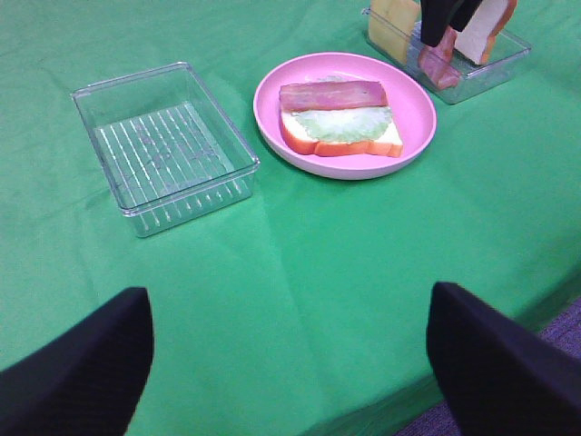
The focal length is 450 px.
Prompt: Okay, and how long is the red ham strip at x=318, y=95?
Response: Roughly 12.6 cm at its longest.

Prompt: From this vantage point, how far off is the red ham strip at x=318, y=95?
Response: 53.0 cm or so.

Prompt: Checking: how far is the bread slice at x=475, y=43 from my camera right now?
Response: About 62.6 cm.

